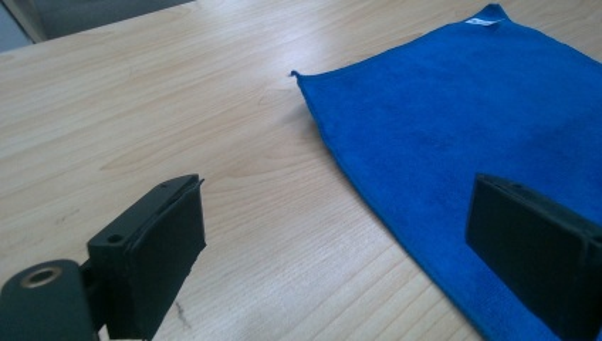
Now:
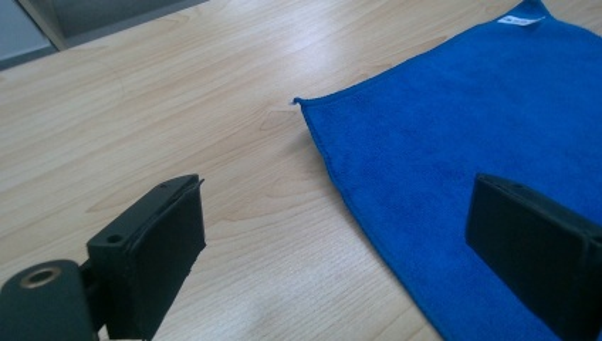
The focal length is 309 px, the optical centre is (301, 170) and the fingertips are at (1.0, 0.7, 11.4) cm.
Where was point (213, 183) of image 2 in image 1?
[217, 147]
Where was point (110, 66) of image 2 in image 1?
[117, 48]
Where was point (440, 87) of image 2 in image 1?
[418, 73]
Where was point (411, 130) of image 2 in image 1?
[391, 106]
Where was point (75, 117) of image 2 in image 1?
[86, 90]
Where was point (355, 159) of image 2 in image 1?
[344, 128]
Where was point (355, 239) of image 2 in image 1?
[346, 190]
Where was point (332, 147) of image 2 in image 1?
[324, 115]
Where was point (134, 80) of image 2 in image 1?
[140, 61]
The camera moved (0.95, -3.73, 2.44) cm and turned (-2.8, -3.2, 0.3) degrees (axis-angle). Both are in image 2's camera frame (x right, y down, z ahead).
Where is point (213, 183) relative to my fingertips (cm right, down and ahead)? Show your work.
Same point in image 1: (217, 147)
Lens distortion: small
Without the rotation = (217, 147) rotated by (2.8, 3.2, -0.3) degrees = (235, 133)
Shift in y = 133 − 183 = -50 px
Pixels from centre = 133 − 170 = -37 px
Depth = (focal length × move down − pixels from centre × move ahead) / shift = (309 × (-3.73) − (-37) × 2.44) / (-50) = (-1152.57 − (-90.28)) / (-50) = -1062.29 / (-50) = 21.2 cm
Right of the camera = (x − centre x) × depth / focal length = (213 − 301) × 21.2 / 309 = -6.0 cm
Down from the camera = (y − centre y) × depth / focal length = (183 − 170) × 21.2 / 309 = 0.9 cm
Offset = (right, down, depth) − fingertips = (-6.0, 0.9, 21.2) − (1.0, 0.7, 11.4) = (-7.0, 0.2, 9.8) cm
Would the fingertips close on that exact spot? no
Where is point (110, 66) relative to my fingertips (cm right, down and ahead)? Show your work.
Same point in image 1: (117, 48)
Lens distortion: small
Without the rotation = (117, 48) rotated by (2.8, 3.2, -0.3) degrees = (136, 35)
Shift in y = 35 − 66 = -31 px
Pixels from centre = 35 − 170 = -135 px
Depth = (focal length × move down − pixels from centre × move ahead) / shift = (309 × (-3.73) − (-135) × 2.44) / (-31) = (-1152.57 − (-329.4)) / (-31) = -823.17 / (-31) = 26.6 cm
Right of the camera ≈ -16.7 cm
Down from the camera ≈ -9.1 cm
Offset = (right, down, depth) − fingertips = (-16.7, -9.1, 26.6) − (1.0, 0.7, 11.4) = (-17.7, -9.8, 15.2) cm
Would the fingertips close on that exact spot? no
